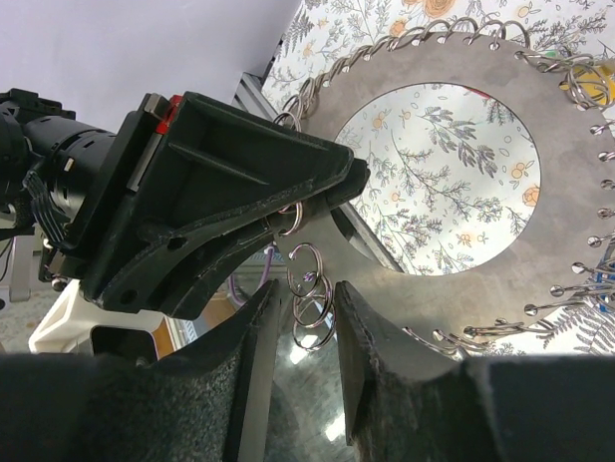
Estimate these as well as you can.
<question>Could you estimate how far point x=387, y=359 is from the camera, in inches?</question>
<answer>Roughly 2.9 in.</answer>
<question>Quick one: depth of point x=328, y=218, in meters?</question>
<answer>Looks like 0.168 m.</answer>
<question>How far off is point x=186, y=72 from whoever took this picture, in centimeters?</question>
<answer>The camera is 66.2 cm from point x=186, y=72.</answer>
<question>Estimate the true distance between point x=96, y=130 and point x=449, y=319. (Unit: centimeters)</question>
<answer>Looks like 20.8 cm.</answer>
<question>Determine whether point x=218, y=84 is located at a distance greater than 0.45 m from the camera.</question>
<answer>yes</answer>
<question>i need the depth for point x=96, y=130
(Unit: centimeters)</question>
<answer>22.0 cm or so.</answer>
